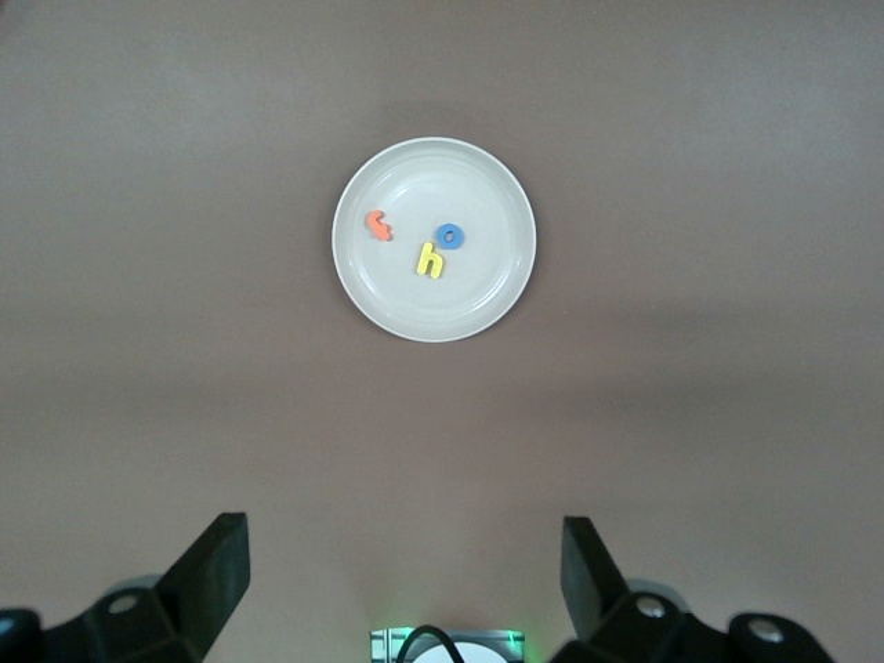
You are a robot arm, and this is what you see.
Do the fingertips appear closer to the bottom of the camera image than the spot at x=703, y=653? no
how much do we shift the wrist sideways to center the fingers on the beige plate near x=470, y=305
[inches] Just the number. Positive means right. 1.6
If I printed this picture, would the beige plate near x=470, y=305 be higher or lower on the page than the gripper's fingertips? higher
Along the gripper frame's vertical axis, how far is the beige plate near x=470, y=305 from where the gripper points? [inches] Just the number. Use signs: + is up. 1.7
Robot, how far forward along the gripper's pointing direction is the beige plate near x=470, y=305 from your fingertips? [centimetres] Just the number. 39.9
